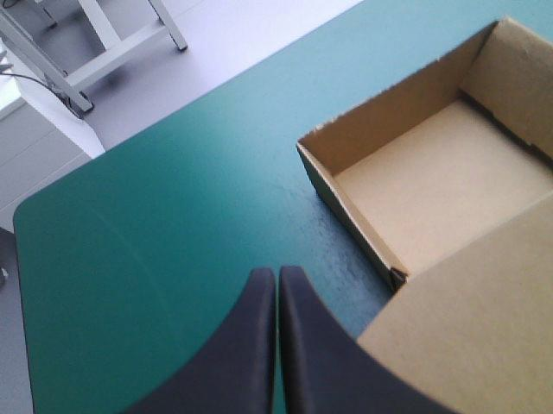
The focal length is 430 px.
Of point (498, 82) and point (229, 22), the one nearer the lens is point (498, 82).
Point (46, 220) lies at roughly 69.9 centimeters from the camera.
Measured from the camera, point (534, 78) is 45.1 centimeters away.
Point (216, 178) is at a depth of 63.4 centimeters.
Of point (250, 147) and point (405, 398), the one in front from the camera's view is point (405, 398).
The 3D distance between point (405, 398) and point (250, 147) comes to 59.4 centimeters.
